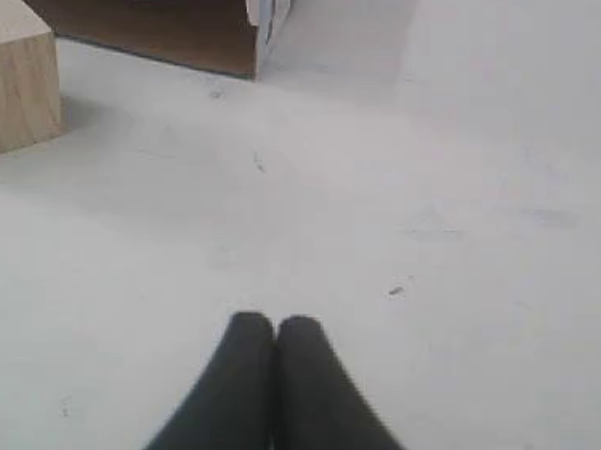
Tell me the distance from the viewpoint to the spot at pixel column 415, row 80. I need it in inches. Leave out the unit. 19.4
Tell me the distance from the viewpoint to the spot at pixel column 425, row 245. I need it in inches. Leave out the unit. 14.9
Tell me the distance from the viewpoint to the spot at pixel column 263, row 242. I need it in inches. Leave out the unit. 14.3
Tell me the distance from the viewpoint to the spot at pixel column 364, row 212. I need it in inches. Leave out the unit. 15.3
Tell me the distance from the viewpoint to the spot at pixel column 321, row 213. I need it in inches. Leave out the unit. 15.2
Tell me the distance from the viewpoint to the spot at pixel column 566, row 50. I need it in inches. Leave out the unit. 21.6
